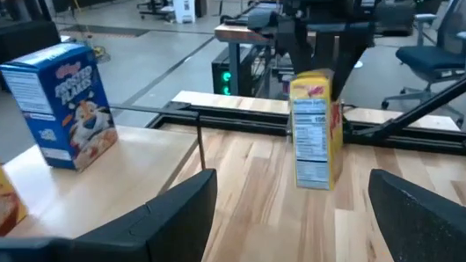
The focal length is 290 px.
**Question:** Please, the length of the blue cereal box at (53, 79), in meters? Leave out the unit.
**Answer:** 0.126

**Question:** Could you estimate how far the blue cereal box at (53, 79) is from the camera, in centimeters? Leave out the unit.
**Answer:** 27.1

